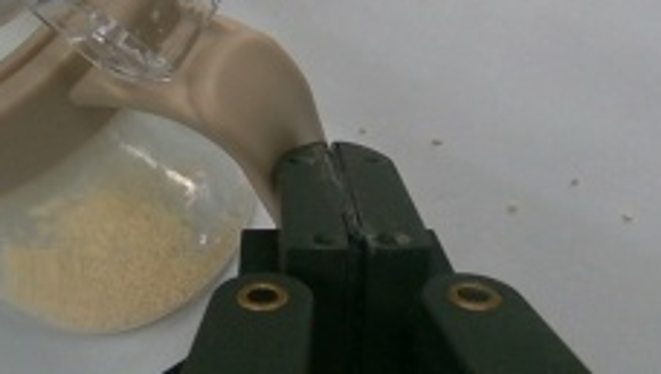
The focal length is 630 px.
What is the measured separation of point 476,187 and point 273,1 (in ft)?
0.309

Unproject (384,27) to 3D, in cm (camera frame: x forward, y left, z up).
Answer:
(20.0, -1.6, 5.1)

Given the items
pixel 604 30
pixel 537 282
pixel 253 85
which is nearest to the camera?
pixel 253 85

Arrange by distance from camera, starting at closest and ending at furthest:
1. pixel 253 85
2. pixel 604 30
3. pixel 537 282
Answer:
pixel 253 85, pixel 537 282, pixel 604 30

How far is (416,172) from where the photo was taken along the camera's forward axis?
0.573ft

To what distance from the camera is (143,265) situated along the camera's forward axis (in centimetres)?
16.9

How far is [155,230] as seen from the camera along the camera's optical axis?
0.174 m

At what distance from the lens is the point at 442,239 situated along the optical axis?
0.165m

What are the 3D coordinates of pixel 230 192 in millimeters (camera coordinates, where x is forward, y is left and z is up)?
(177, 29, -1)

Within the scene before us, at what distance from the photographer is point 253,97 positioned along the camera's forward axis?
0.076 meters

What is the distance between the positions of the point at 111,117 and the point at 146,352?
0.273 ft

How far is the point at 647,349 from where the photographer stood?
0.483ft

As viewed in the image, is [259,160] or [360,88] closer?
[259,160]

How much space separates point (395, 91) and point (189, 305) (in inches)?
3.35

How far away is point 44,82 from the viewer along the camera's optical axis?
0.277 ft

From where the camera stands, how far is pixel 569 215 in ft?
0.538

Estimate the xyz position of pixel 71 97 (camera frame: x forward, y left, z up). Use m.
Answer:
(0.088, 0.038, 0.013)

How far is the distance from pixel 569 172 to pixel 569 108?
2.0 cm

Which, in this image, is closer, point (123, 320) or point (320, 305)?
point (320, 305)

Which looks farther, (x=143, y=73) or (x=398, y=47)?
(x=398, y=47)

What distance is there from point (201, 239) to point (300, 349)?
0.114 m

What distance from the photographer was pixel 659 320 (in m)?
0.150

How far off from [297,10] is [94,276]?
106 millimetres
